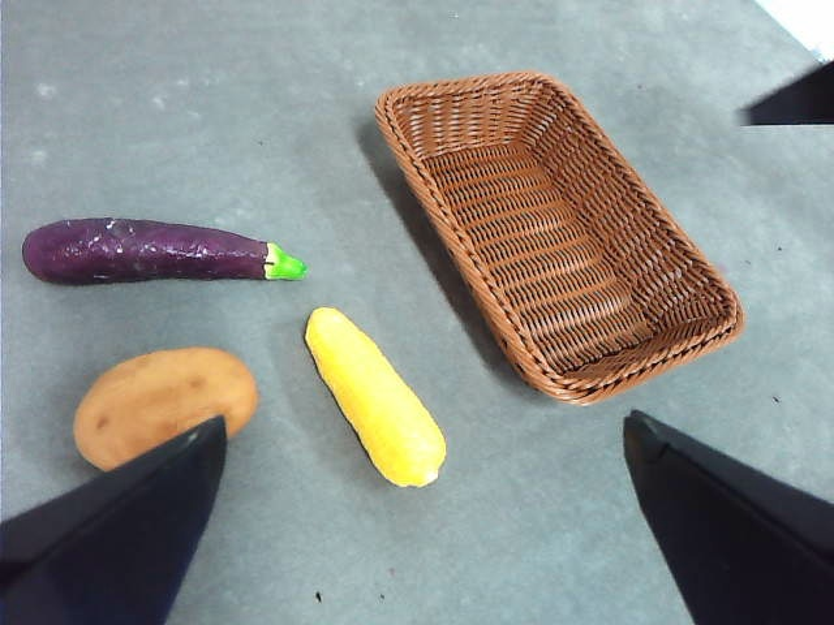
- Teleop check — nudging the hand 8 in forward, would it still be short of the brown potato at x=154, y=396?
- no
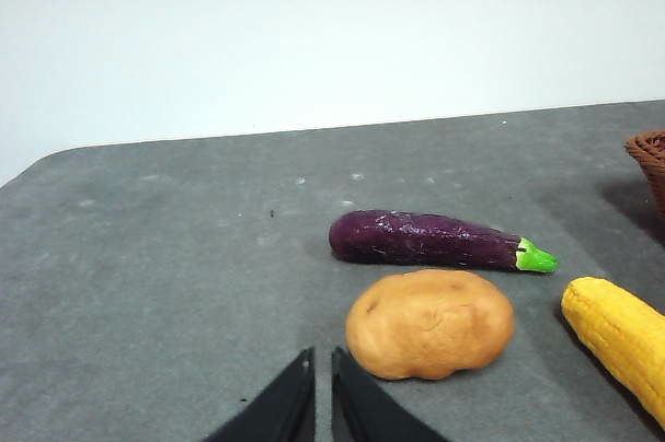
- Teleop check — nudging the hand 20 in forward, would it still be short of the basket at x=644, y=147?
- no
